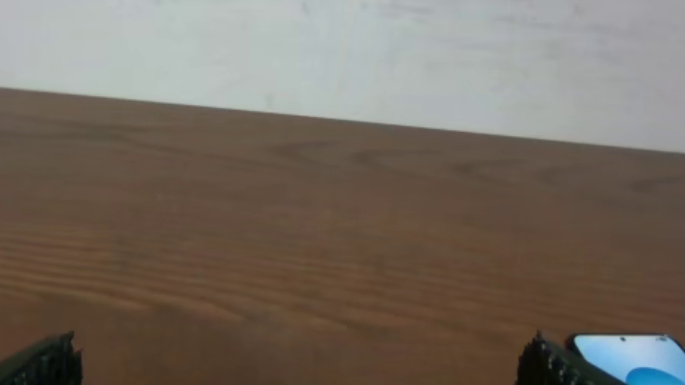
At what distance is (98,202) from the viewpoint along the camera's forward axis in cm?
40.1

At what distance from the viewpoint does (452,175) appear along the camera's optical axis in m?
0.527

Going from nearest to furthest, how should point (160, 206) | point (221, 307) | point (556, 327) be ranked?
1. point (221, 307)
2. point (556, 327)
3. point (160, 206)

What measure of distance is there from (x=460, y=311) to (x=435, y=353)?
0.153 feet

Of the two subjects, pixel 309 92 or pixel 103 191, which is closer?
pixel 103 191

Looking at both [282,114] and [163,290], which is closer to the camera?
[163,290]

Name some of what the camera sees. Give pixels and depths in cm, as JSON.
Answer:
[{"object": "phone", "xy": [656, 379], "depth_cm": 30.9}]

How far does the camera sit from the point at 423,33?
0.567 meters

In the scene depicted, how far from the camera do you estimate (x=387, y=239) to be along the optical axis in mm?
413

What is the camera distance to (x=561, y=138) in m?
0.645

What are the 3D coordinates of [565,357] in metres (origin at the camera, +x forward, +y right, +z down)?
(0.089, 0.040, 0.030)

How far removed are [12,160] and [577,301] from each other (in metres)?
0.513

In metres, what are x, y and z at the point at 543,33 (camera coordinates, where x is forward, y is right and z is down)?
(0.574, 0.230, -0.184)

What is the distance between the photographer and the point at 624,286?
1.315 ft

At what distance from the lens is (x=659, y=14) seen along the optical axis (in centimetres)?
56.9

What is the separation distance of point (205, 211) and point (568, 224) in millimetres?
337

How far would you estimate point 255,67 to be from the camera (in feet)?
1.898

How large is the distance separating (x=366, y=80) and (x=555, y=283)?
0.321 metres
